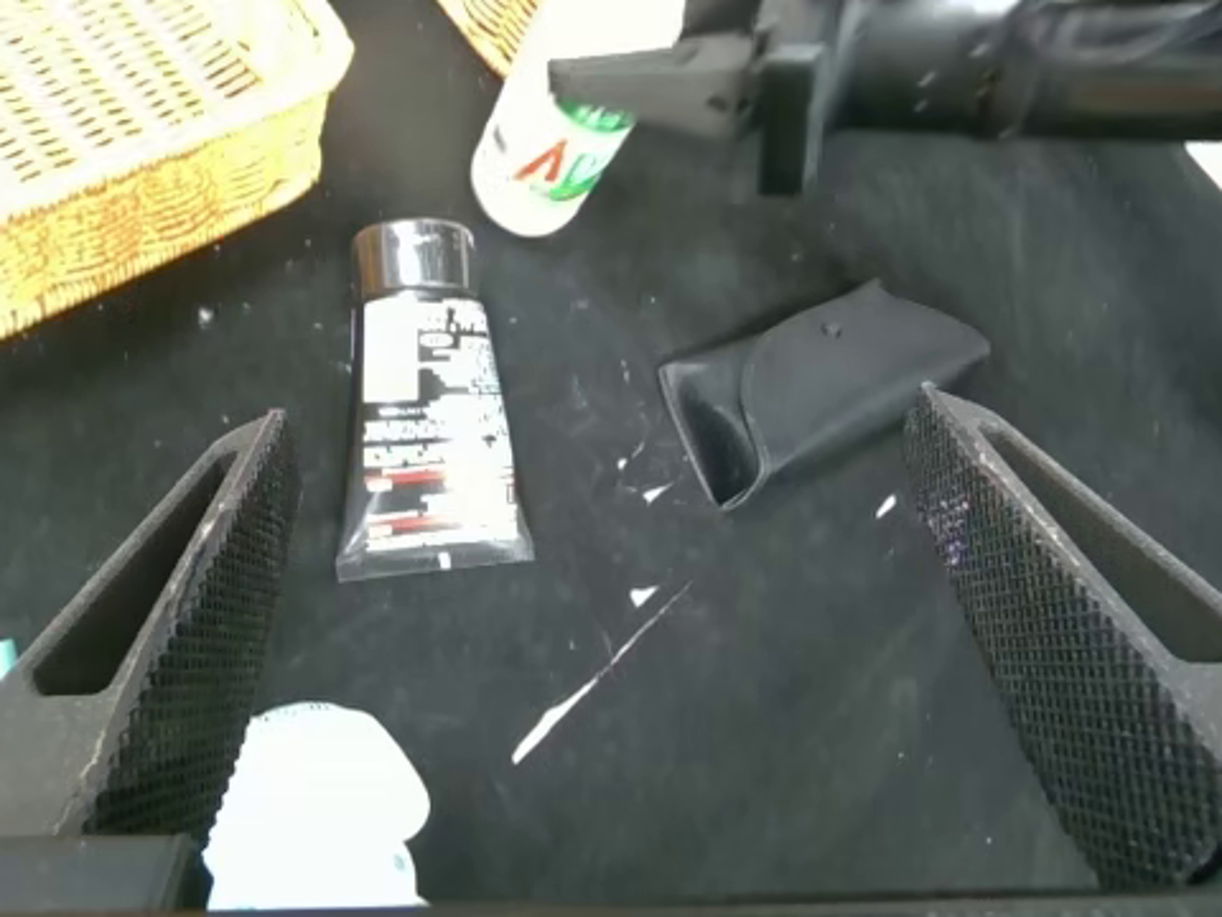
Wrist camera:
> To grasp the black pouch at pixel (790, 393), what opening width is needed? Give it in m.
0.065
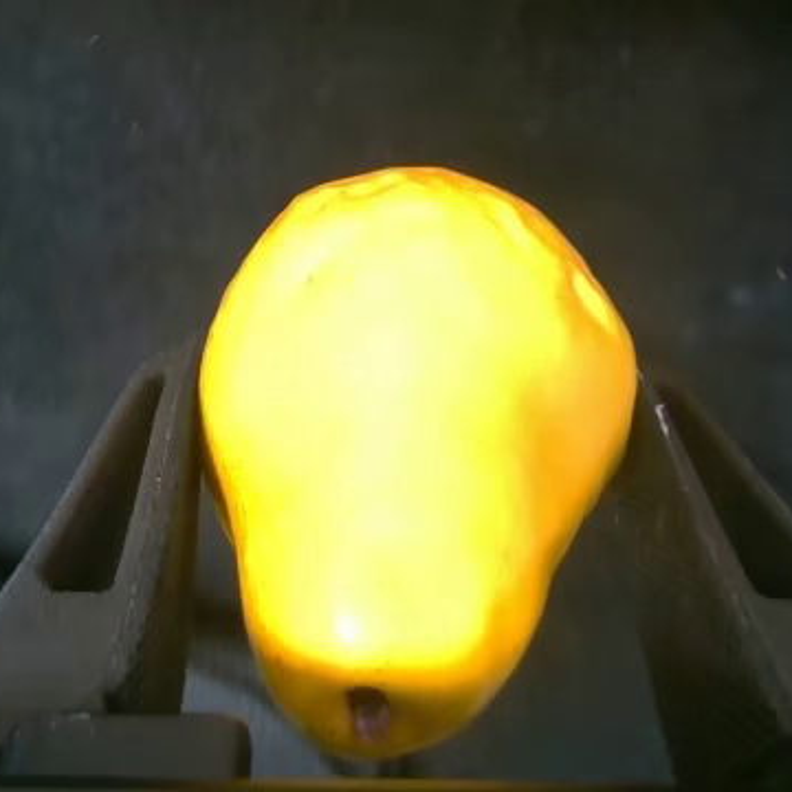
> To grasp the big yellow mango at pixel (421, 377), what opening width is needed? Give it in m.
0.058
